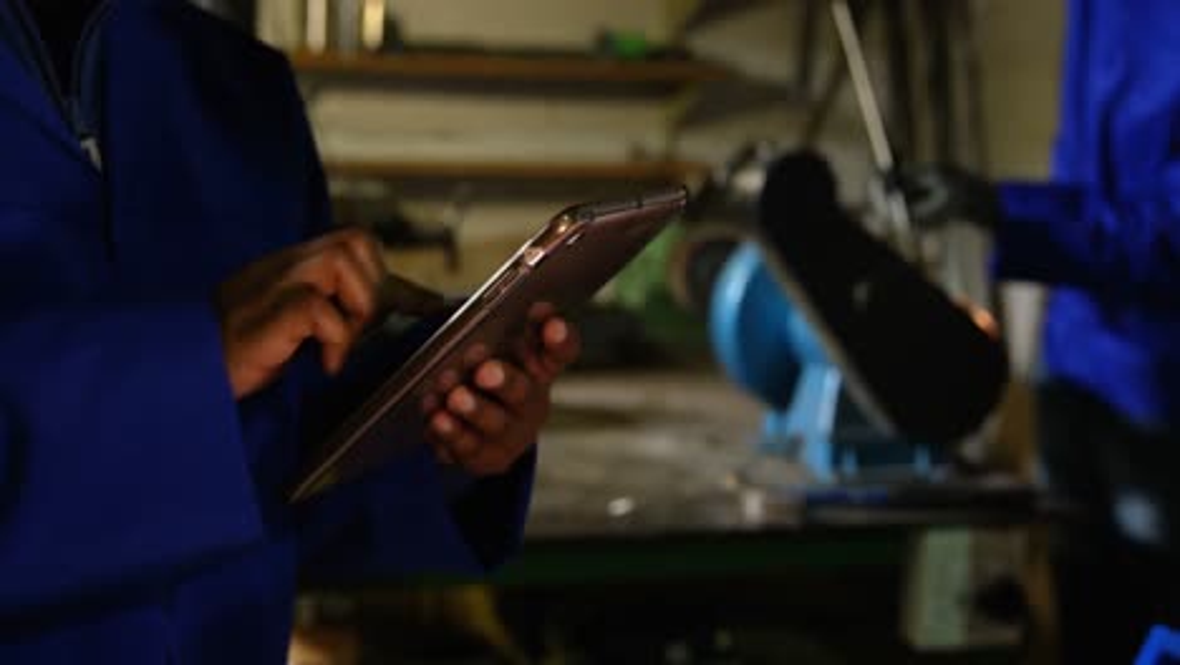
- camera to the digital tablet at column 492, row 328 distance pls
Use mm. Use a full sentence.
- In this image, the depth of the digital tablet at column 492, row 328 is roughly 1056 mm.
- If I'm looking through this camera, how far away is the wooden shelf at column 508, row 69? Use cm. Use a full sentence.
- The wooden shelf at column 508, row 69 is at a depth of 351.1 cm.
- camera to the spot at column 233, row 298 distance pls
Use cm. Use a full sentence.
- Along the camera's viewing axis, the spot at column 233, row 298 is 97.0 cm out.
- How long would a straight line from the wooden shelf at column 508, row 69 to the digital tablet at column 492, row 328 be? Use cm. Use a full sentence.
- The actual distance between the wooden shelf at column 508, row 69 and the digital tablet at column 492, row 328 is close to 250.1 cm.
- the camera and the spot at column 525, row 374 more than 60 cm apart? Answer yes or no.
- yes
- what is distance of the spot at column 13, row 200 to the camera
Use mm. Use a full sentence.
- Seen from the camera, the spot at column 13, row 200 lies at a depth of 1029 mm.
